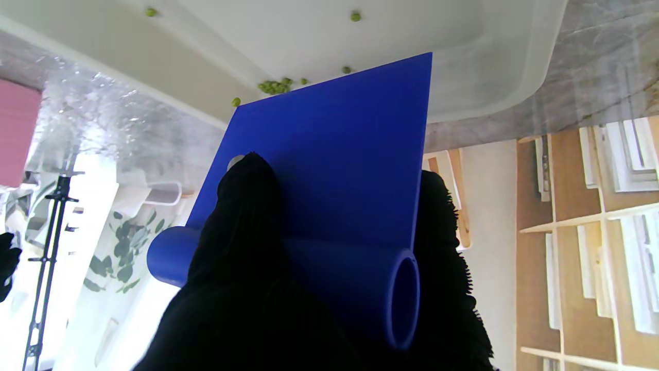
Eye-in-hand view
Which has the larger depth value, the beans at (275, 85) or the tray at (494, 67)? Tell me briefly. The more distant is the beans.
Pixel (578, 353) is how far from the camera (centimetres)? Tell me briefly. It's roughly 22.3 centimeters from the lens.
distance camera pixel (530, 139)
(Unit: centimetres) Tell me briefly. It's about 32.9 centimeters away.
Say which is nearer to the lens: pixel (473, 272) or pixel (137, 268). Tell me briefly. It looks like pixel (473, 272) is nearer.
